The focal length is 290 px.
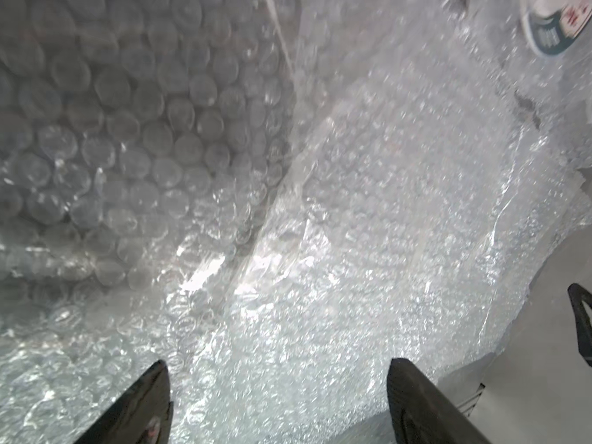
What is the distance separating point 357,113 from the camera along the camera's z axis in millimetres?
139

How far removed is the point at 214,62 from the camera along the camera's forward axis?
9.5 cm

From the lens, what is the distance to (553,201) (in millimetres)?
413

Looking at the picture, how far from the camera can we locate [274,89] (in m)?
0.110

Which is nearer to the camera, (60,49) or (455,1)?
(60,49)

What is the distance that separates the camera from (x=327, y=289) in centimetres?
17.2

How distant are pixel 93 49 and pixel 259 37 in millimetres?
51

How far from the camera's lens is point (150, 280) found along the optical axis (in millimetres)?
108

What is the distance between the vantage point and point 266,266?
0.140m

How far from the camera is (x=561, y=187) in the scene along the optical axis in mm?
413

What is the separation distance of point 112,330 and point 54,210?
0.155 feet

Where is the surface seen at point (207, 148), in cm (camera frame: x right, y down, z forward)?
(-3.2, -2.5, 10.3)

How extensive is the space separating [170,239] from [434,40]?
0.157 meters

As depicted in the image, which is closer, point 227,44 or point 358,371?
point 227,44

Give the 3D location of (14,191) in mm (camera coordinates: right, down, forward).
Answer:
(-77, -8, 76)

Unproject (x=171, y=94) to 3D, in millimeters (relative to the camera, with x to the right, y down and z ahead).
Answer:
(-40, -38, 91)

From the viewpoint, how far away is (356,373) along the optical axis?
0.764 feet

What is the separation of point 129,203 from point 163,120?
0.091 ft

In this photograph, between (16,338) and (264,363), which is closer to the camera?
(16,338)

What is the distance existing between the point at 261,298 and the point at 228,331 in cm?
2.1

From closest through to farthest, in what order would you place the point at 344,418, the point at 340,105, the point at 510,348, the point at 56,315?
the point at 56,315 → the point at 340,105 → the point at 344,418 → the point at 510,348

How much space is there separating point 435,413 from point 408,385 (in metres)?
0.012

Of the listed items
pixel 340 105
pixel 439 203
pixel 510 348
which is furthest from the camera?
pixel 510 348
